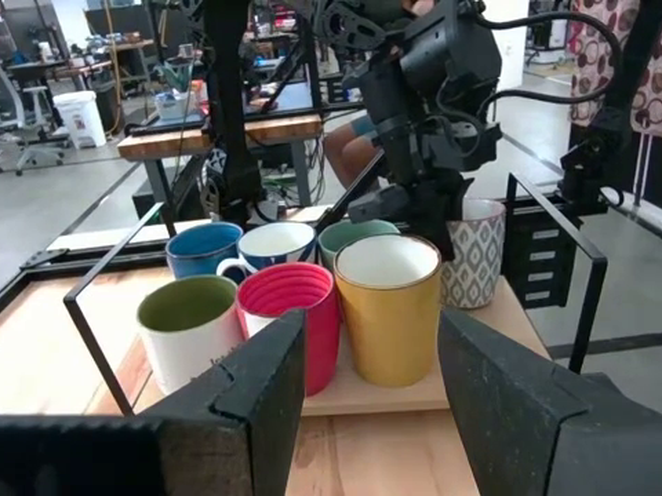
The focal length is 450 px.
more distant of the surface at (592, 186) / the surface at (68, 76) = surface at (68, 76)
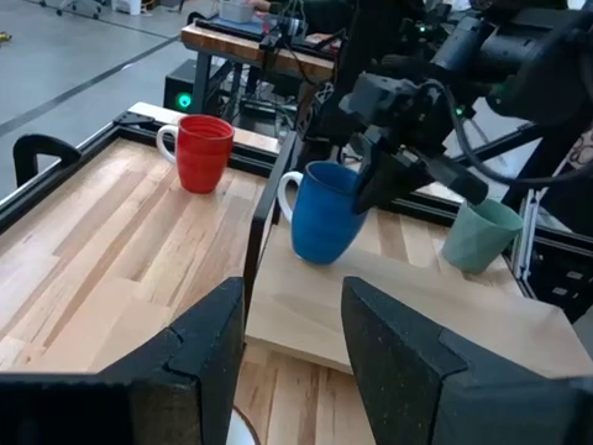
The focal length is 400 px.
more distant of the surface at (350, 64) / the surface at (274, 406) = surface at (350, 64)
